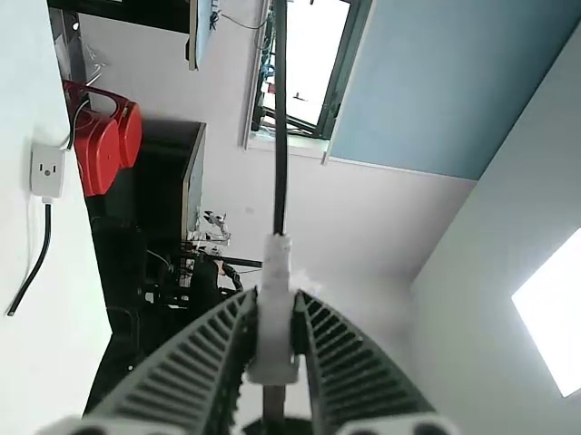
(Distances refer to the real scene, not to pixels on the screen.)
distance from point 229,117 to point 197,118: 0.157 metres
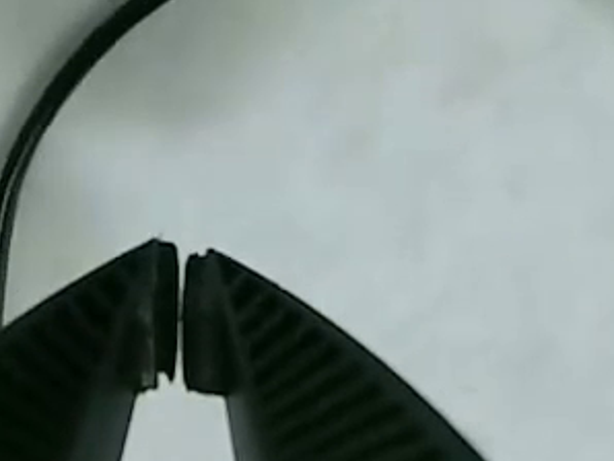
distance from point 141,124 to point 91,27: 0.021 metres
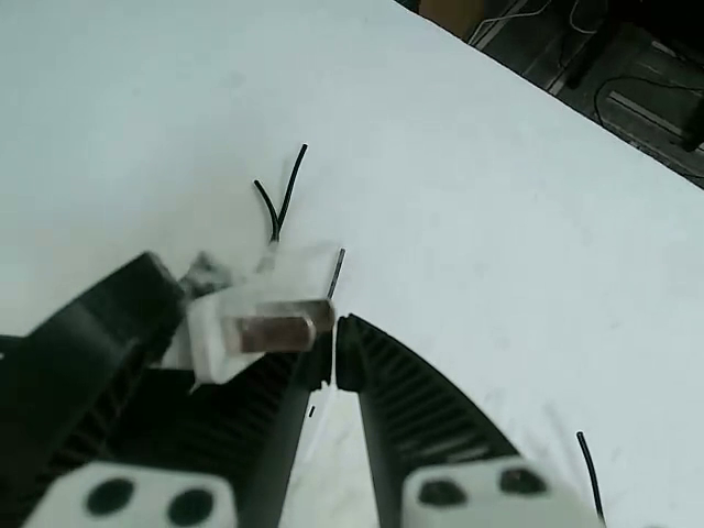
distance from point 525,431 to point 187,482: 0.287 metres
